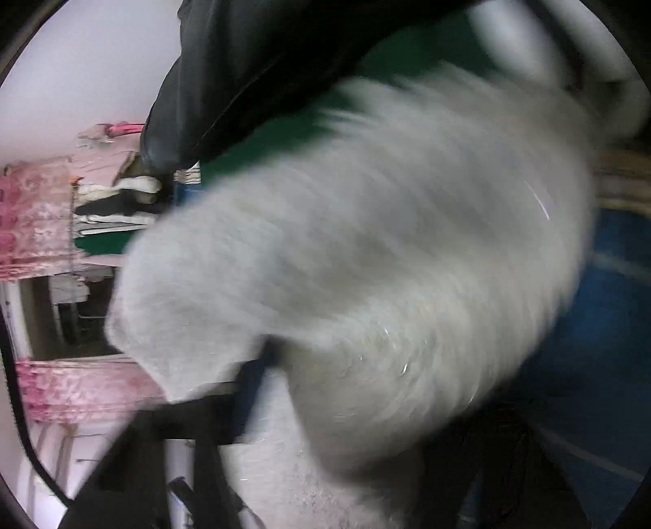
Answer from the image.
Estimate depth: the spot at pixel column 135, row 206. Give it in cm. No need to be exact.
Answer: 144
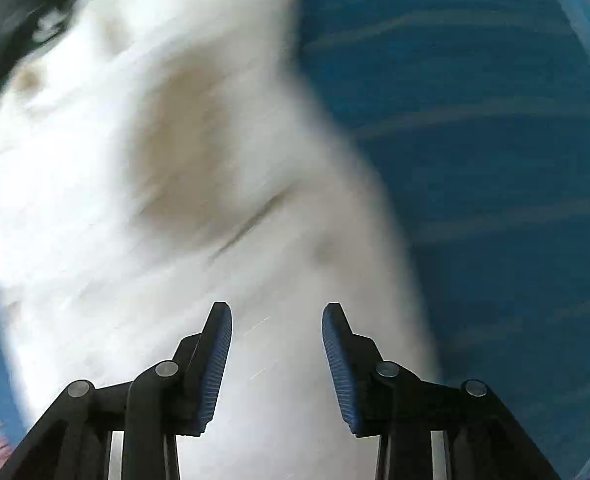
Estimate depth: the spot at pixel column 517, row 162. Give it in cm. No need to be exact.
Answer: 13
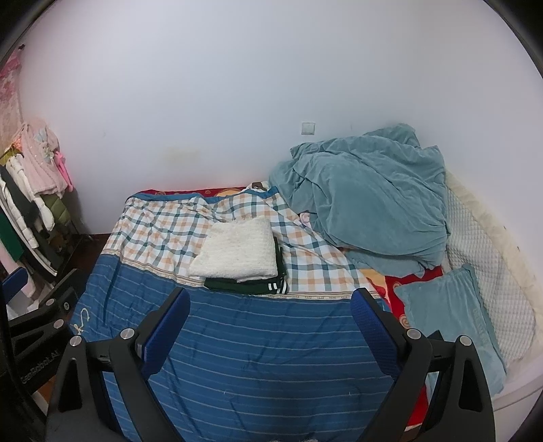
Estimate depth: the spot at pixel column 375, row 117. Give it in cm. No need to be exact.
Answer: 117
